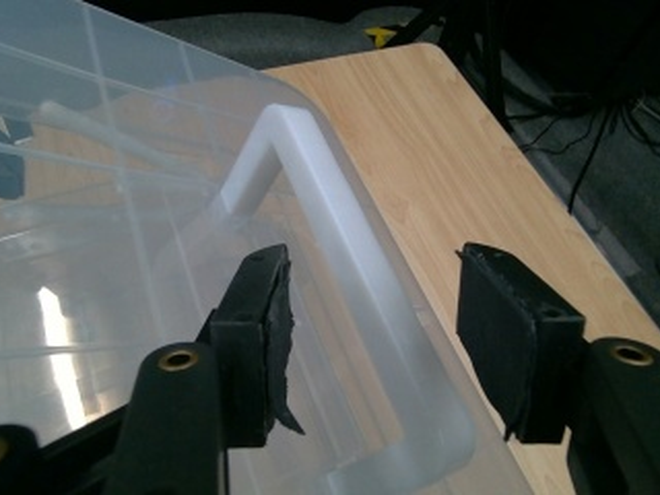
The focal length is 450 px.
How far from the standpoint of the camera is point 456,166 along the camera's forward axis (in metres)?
0.497

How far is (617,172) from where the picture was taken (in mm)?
1472

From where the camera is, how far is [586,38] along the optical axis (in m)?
1.363

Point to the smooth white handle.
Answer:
(335, 217)

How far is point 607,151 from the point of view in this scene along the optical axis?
1.514m

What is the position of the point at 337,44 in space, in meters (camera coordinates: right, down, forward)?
(0.023, -0.649, 1.429)

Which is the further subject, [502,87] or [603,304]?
[502,87]

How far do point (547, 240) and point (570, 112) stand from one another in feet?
4.366

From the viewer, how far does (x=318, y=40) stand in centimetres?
142.7

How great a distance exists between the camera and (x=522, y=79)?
158.8 cm

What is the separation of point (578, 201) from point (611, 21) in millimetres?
525

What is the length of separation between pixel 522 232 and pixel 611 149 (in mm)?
1348

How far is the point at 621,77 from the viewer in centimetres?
141.9

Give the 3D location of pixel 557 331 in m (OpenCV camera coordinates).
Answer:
(0.036, 0.013, 0.070)

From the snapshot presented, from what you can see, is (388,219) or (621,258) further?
(621,258)

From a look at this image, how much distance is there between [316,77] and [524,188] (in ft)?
0.909

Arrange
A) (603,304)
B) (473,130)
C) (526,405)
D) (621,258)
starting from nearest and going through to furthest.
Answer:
(526,405), (603,304), (473,130), (621,258)

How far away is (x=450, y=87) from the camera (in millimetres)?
565
